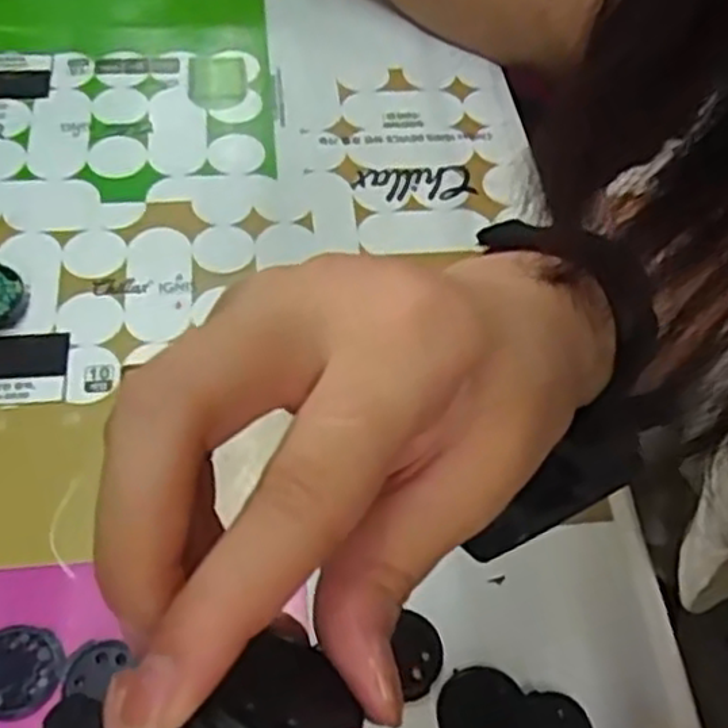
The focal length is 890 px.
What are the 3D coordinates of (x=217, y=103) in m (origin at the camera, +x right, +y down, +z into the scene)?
(-0.075, -0.132, 0.453)

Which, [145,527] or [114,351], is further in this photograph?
[114,351]

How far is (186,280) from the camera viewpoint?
387 millimetres

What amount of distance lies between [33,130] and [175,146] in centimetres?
7.0

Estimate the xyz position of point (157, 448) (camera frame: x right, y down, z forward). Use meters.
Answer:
(-0.030, 0.012, 0.130)

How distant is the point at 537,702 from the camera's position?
290mm

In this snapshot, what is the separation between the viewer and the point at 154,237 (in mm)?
401

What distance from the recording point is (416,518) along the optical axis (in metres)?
0.16

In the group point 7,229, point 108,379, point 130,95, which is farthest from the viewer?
point 130,95

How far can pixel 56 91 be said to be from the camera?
44.9cm

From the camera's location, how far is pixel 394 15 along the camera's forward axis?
0.49 metres

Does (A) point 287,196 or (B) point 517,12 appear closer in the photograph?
(A) point 287,196

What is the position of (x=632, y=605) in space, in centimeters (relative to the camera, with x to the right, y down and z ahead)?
(9.9, 8.9, 32.7)

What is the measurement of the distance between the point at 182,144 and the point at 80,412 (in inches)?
6.03

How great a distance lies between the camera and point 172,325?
0.38 meters

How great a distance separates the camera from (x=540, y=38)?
48.9cm

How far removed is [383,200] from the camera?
16.64 inches

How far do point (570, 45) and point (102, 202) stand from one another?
0.27 m

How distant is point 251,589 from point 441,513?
0.142ft

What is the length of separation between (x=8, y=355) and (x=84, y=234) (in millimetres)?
68

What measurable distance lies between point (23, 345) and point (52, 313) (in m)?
0.02

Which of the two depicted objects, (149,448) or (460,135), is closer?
(149,448)

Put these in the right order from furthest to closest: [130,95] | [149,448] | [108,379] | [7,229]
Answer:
[130,95]
[7,229]
[108,379]
[149,448]
